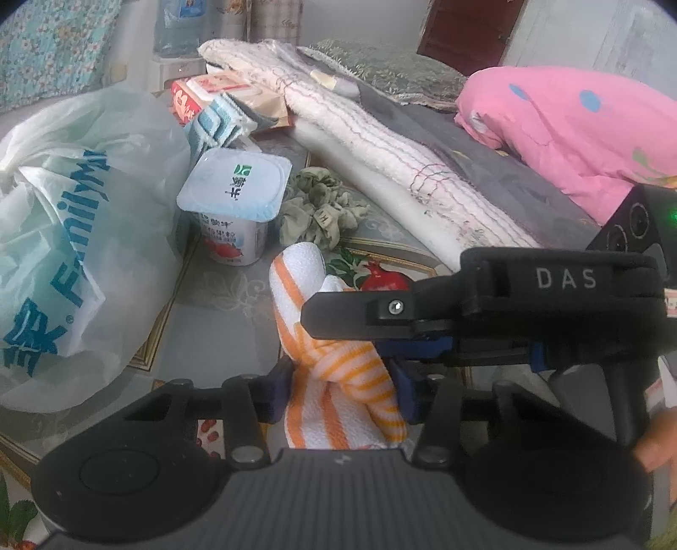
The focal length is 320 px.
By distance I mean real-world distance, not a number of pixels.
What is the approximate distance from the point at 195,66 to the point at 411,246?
1.626m

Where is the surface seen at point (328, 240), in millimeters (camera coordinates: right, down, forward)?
(-10, -37, 226)

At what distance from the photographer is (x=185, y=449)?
5.8 centimetres

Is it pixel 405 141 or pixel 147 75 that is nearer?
pixel 405 141

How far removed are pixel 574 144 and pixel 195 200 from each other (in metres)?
0.659

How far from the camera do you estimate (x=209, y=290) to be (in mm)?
199

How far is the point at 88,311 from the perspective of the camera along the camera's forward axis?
0.369 ft

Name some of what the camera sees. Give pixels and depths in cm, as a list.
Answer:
- patterned tabletop (220,321): 18.7 cm

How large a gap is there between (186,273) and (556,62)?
8.746 feet

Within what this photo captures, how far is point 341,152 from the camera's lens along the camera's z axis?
0.315 metres

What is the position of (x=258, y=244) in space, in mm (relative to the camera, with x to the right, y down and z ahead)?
(-56, -32, 207)

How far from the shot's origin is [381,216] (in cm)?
28.0

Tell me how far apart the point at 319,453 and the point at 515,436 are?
0.150ft

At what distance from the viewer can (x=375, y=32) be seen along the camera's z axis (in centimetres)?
171.8

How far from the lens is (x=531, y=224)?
0.280 metres

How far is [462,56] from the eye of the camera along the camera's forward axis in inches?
73.27

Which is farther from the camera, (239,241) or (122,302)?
(239,241)

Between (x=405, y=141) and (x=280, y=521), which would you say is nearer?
(x=280, y=521)
